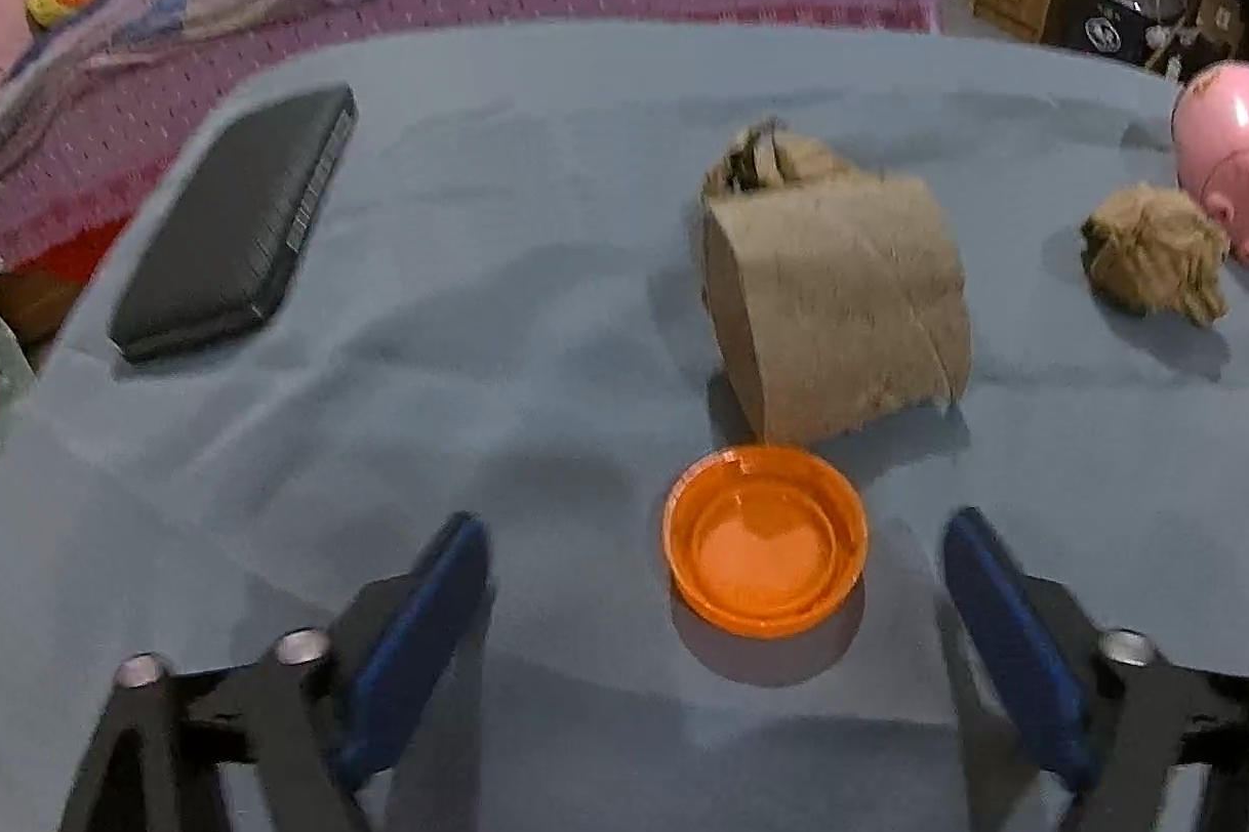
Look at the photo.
When you look at this photo, can you tell me which of the two, the crumpled paper ball near column 1159, row 253 or the orange plastic lid near column 764, row 540, is positioned farther away from the camera that took it? -> the crumpled paper ball
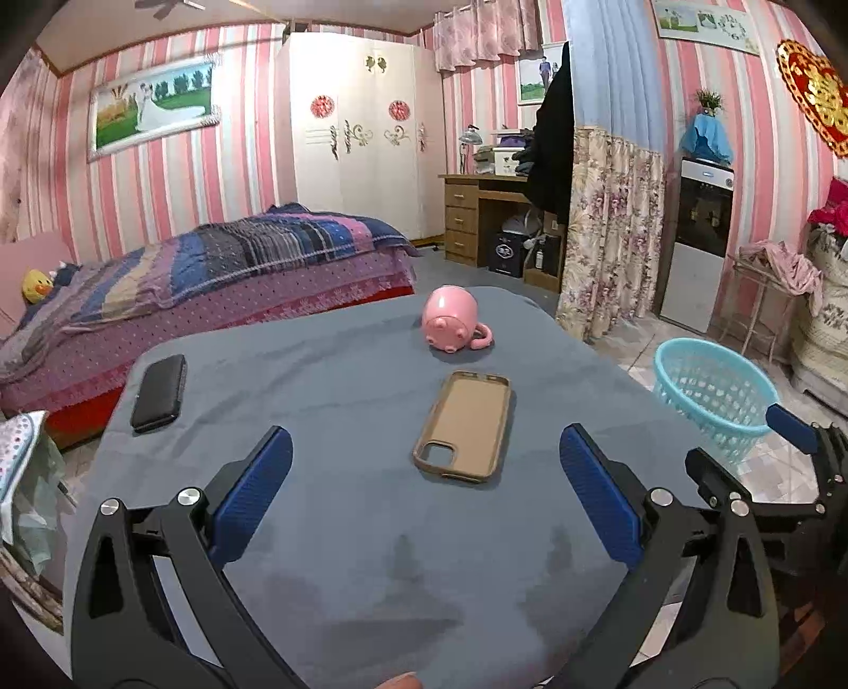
When you look at this photo, can you tell me which of the two, the tan phone case near column 464, row 427 or the pink pig-shaped mug near column 451, row 321, is positioned farther away from the camera that took it? -> the pink pig-shaped mug
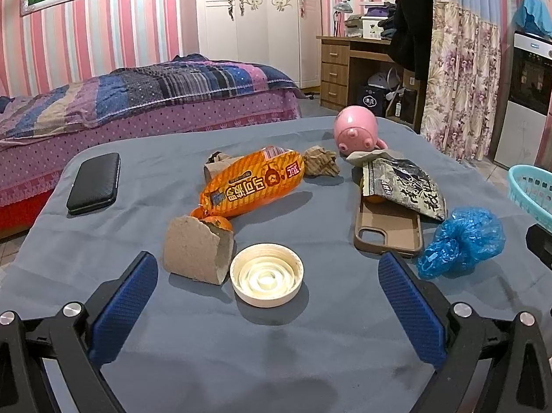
When you look at this photo, can you tell me which of the two, the worktop near column 223, row 359 or the orange snack wrapper near column 251, row 184, is positioned farther away from the camera that took it? -> the orange snack wrapper
